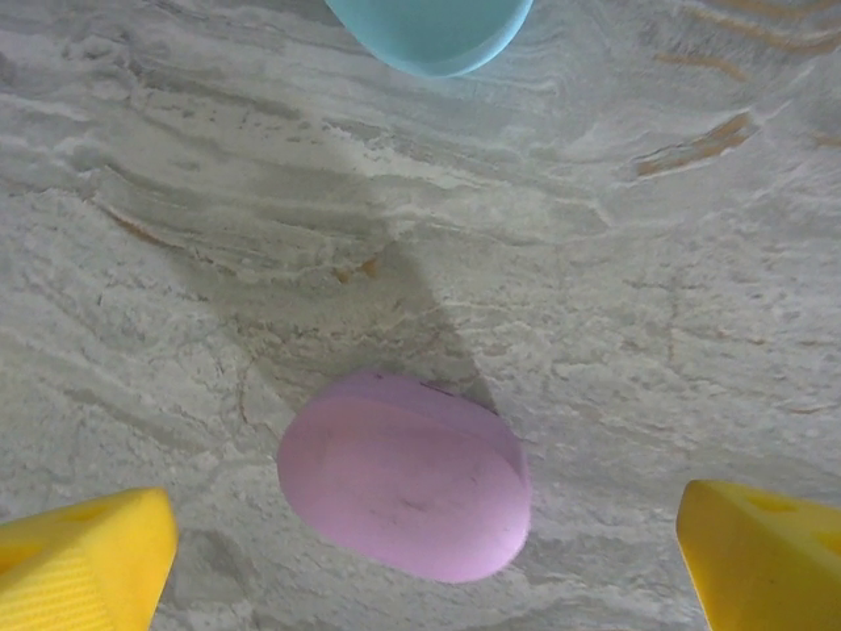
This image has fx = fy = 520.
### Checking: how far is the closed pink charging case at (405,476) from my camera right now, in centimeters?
Roughly 11.2cm.

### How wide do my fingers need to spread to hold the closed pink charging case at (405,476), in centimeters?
roughly 5.8cm

